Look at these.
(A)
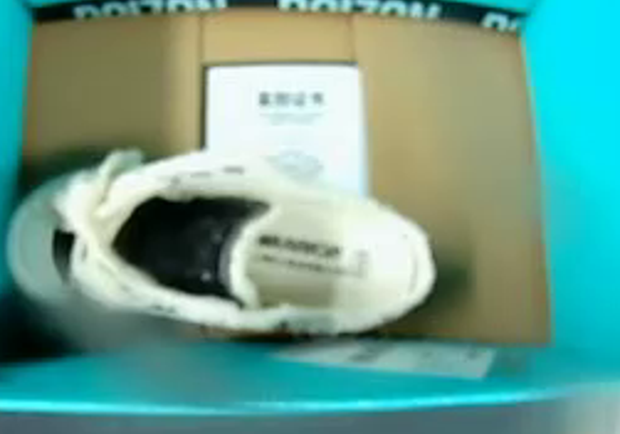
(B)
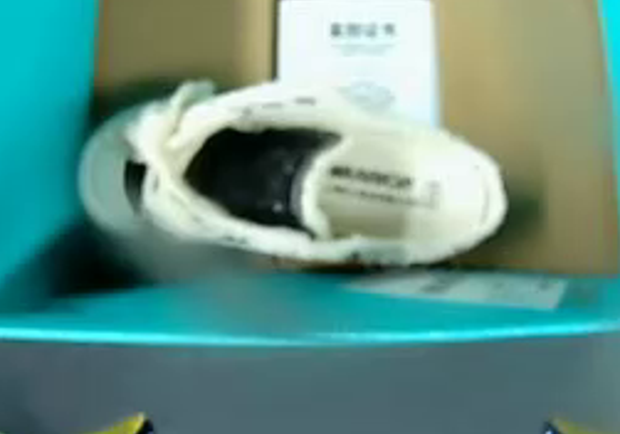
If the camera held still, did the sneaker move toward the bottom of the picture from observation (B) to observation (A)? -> Yes
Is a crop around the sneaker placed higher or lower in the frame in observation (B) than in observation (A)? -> Higher
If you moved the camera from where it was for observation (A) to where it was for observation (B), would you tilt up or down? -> Down
